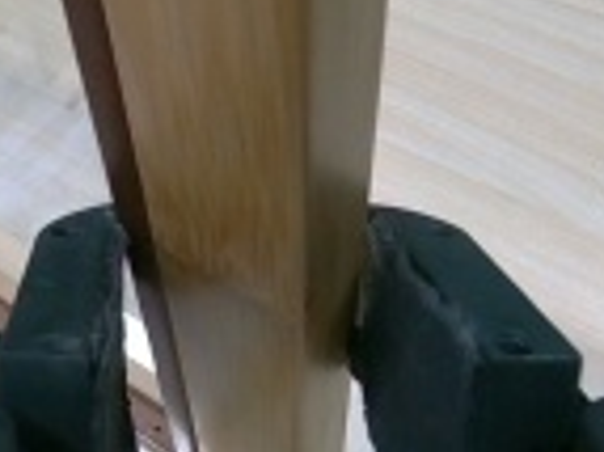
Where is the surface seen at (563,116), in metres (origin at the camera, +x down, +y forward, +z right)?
(-0.038, 0.335, 0.089)

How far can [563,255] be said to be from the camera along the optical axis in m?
0.298

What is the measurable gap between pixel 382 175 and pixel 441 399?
0.780 feet

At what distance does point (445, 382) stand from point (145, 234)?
0.113 ft

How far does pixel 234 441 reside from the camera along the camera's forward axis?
0.418ft

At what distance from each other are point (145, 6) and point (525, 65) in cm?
29.8

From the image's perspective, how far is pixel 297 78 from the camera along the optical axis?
0.232ft

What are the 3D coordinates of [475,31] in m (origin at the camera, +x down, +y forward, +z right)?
(-0.074, 0.363, 0.064)

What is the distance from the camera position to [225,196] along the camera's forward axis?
84 mm

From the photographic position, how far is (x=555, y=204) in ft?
1.020

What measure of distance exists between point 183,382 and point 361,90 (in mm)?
60

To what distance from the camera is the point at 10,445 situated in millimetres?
66

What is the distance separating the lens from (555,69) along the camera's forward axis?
1.150ft

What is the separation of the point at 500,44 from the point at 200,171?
29.5cm

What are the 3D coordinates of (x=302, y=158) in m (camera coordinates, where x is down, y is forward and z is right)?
(-0.006, 0.076, 0.000)

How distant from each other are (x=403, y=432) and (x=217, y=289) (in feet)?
0.075

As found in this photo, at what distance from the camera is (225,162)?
0.263 ft

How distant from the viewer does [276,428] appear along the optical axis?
0.112 meters
